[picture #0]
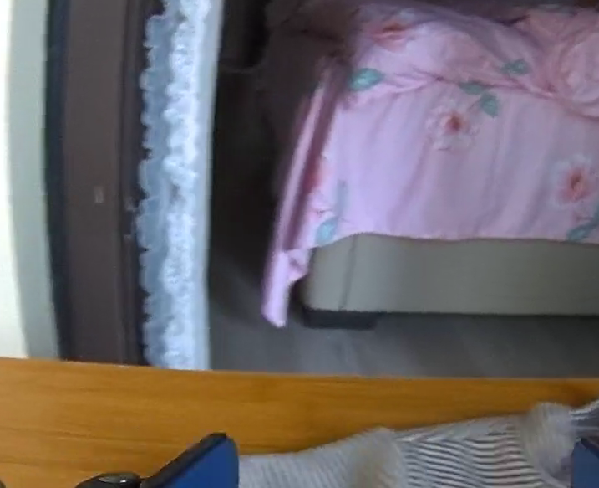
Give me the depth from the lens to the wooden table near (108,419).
31.6 cm.
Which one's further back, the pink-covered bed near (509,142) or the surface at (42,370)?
The pink-covered bed near (509,142).
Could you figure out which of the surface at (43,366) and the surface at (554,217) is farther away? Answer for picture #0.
The surface at (554,217).
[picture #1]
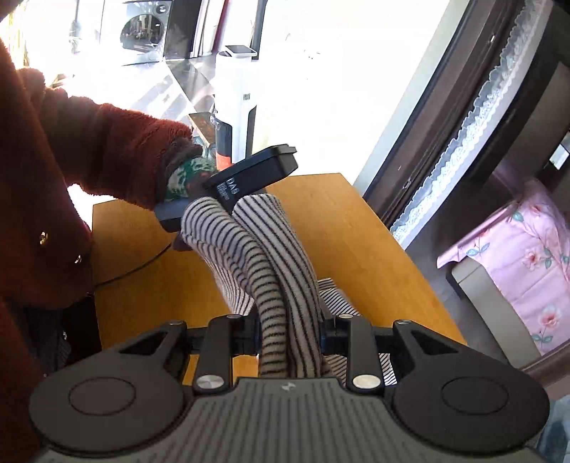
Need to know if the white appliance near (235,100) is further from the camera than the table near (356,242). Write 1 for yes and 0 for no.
1
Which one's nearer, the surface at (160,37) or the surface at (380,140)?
The surface at (380,140).
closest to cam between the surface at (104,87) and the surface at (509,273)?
The surface at (509,273).
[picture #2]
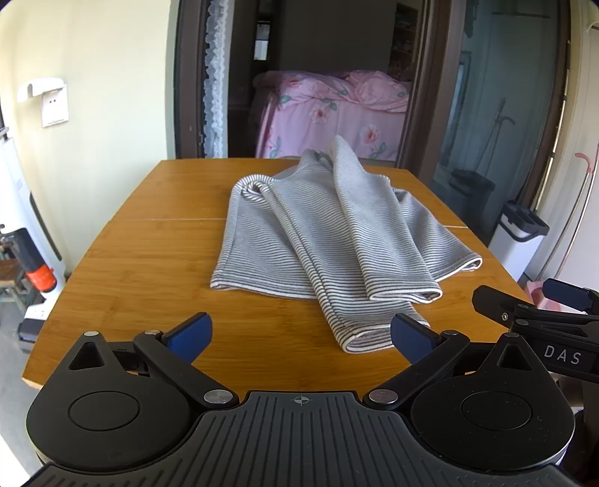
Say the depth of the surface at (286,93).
120.2 cm.
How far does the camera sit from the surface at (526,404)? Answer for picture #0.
35.7 cm.
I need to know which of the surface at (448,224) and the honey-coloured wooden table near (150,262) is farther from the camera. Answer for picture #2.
The surface at (448,224).
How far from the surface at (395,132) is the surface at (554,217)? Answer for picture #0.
41.4 cm.
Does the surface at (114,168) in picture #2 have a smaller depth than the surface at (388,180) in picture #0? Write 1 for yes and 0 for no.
1
